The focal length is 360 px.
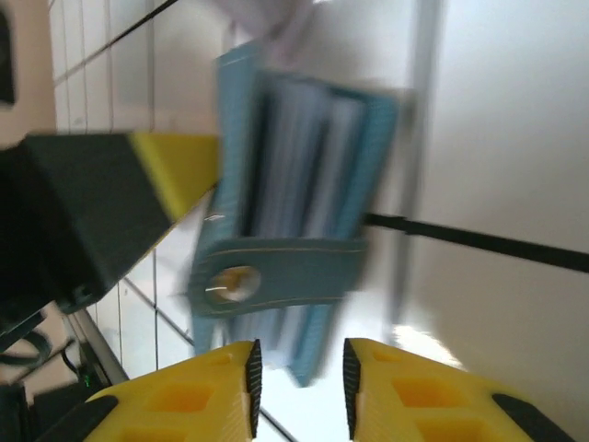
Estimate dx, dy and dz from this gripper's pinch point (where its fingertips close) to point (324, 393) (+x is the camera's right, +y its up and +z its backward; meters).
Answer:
(0.009, -0.028, -0.041)

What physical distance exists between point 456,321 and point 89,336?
19.98 inches

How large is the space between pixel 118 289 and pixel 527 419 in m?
0.360

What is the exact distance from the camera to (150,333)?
0.284m

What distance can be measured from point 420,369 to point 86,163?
0.121 m

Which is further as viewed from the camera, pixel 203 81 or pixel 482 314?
pixel 203 81

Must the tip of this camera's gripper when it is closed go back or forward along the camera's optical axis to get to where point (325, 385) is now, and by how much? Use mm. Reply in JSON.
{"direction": "forward", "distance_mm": 40}

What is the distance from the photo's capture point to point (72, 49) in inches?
16.54

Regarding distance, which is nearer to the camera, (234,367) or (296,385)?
(234,367)

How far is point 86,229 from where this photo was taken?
0.417 ft

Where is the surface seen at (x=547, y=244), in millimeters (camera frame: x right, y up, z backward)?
(53, -4, -76)

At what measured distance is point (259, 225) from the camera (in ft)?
0.371

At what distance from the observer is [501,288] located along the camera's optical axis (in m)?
0.084

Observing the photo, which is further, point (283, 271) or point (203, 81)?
point (203, 81)

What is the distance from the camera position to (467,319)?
0.091 metres

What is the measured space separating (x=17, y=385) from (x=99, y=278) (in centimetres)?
36.9

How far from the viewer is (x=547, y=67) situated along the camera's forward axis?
0.241ft

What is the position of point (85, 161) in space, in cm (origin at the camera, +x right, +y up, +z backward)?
(-7.2, 2.2, -12.4)

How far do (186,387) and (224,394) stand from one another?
10 mm

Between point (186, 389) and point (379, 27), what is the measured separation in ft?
0.342

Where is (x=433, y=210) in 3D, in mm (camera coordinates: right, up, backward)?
(37, 4, -95)

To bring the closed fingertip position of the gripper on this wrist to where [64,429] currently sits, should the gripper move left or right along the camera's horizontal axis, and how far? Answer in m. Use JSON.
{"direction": "left", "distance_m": 0.037}

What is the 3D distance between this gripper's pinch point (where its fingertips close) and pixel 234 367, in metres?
0.025

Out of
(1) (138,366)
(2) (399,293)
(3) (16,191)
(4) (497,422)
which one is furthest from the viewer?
(1) (138,366)

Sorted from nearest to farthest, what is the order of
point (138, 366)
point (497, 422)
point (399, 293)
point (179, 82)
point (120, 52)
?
point (497, 422) < point (399, 293) < point (179, 82) < point (120, 52) < point (138, 366)

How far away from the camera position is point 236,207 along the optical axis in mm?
107

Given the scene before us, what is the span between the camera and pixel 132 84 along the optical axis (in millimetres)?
266
